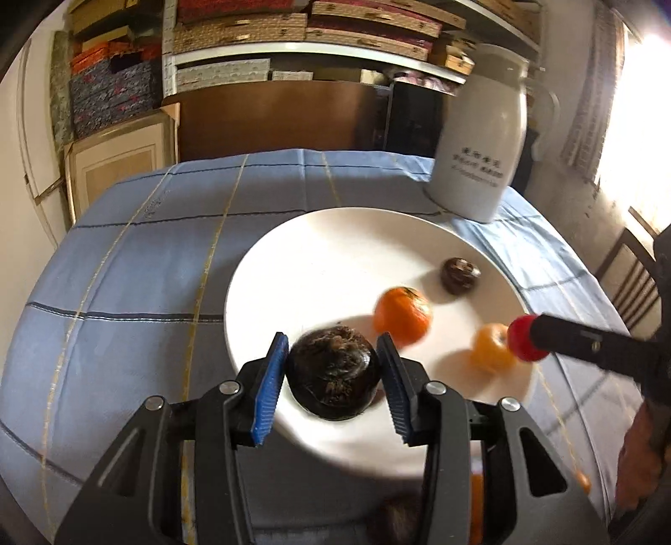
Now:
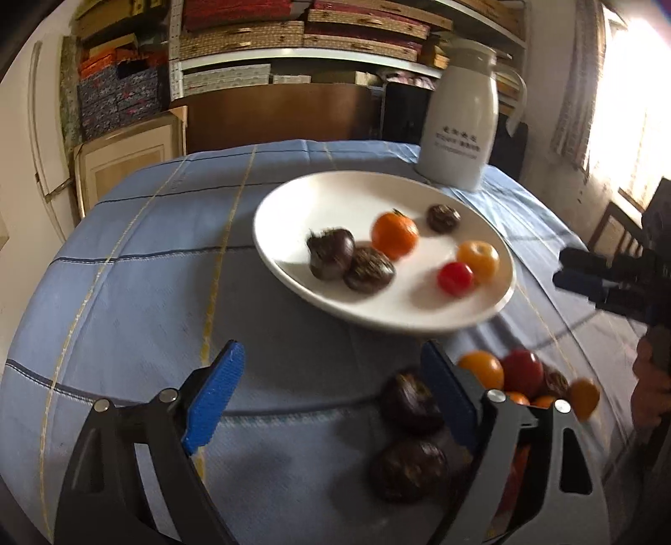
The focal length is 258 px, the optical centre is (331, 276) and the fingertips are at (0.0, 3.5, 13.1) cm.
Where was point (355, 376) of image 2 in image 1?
[343, 497]
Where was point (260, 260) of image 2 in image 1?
[226, 351]
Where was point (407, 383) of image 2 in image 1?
[396, 513]
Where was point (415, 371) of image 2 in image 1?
[408, 499]
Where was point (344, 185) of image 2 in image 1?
[346, 227]
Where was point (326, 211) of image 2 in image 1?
[320, 267]
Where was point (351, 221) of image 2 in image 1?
[351, 278]
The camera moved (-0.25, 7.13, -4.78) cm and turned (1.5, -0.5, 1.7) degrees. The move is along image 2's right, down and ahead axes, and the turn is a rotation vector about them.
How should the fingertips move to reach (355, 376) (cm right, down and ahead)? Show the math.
Same point in image 1: (343, 497)
Lens distortion: too large to triangulate
Depth ~ 15.9 cm
Right of the camera ~ 1.5 cm
Down from the camera ~ 6.6 cm
Offset = (right, down, depth) - fingertips = (1.5, 6.6, 15.9) - (0.0, 3.5, 13.1) = (1.5, 3.1, 2.8) cm
Is that point where the fingertips would close? no
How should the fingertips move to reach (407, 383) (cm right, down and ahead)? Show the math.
Same point in image 1: (396, 513)
Lens distortion: too large to triangulate
Depth ~ 13.8 cm
Right of the camera ~ 4.4 cm
Down from the camera ~ 6.3 cm
Offset = (right, down, depth) - fingertips = (4.4, 6.3, 13.8) - (0.0, 3.5, 13.1) = (4.4, 2.8, 0.7) cm
Is that point where the fingertips would close? no
